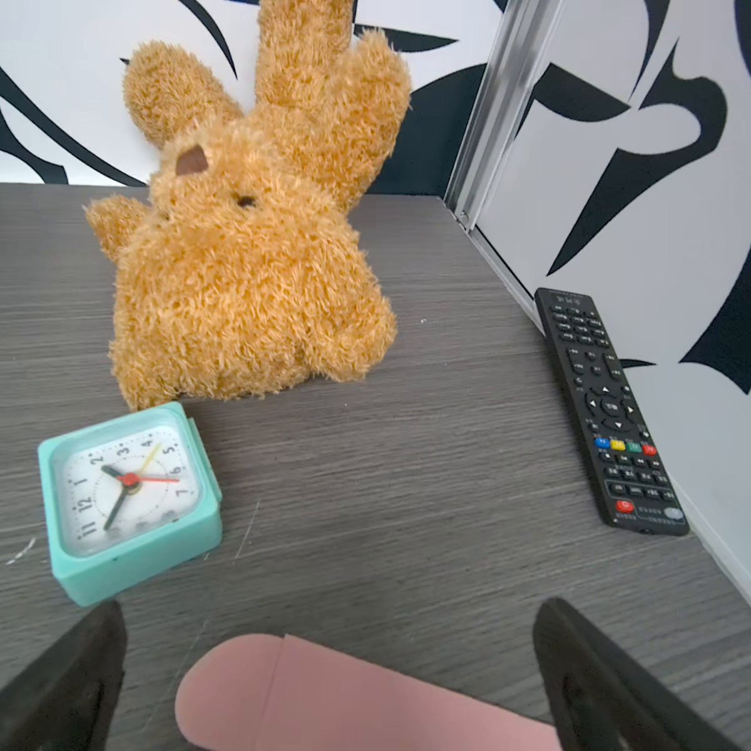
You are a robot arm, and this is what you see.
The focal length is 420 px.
Q1. If the teal square clock at column 127, row 501 were picked up and set down right beside the black remote at column 605, row 410, would it have moved mostly toward the camera or away from the camera?
A1. Away from the camera.

Q2. A gripper starting at the camera moves straight at a fixed speed. Which of the teal square clock at column 127, row 501 or the black remote at column 605, row 410 takes more time to reach?
A2. The black remote.

Q3. Measuring horizontal pixel position from the image's left edge, is the teal square clock at column 127, row 501 nearer to that edge than the brown plush bear at column 254, row 261?
A3. Yes.

Q4. If only the left half of the picture were kept, would the brown plush bear at column 254, row 261 be cropped out?
A4. No.

Q5. Should the gripper head left in the camera's view if it wants to get sideways closer to the black remote at column 605, row 410?
A5. No.

